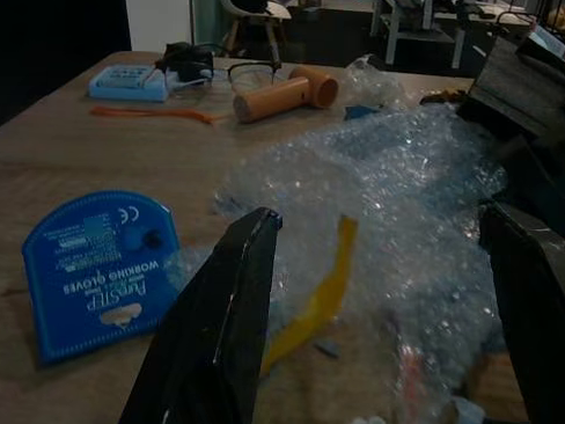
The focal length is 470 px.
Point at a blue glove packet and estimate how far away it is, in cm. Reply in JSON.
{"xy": [100, 271], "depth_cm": 24.1}
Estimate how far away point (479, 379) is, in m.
0.22
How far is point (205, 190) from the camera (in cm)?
36.3
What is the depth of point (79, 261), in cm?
24.0
